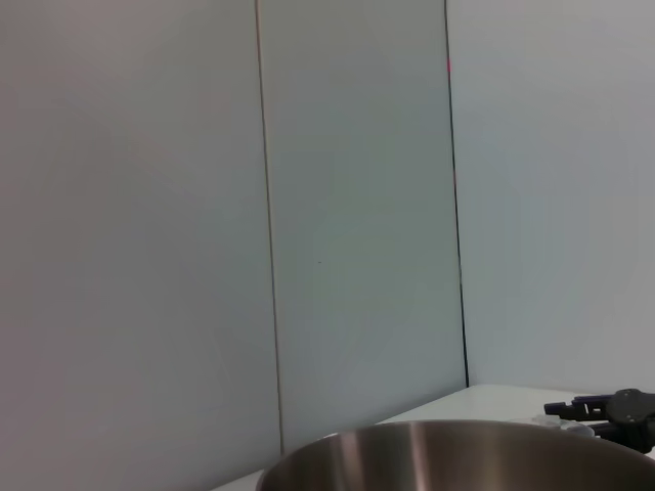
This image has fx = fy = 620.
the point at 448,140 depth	96.8 cm
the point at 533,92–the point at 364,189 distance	30.0 cm
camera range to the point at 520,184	90.9 cm
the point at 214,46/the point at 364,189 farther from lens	The point at 364,189
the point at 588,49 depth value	84.6 cm
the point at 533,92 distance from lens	89.5 cm
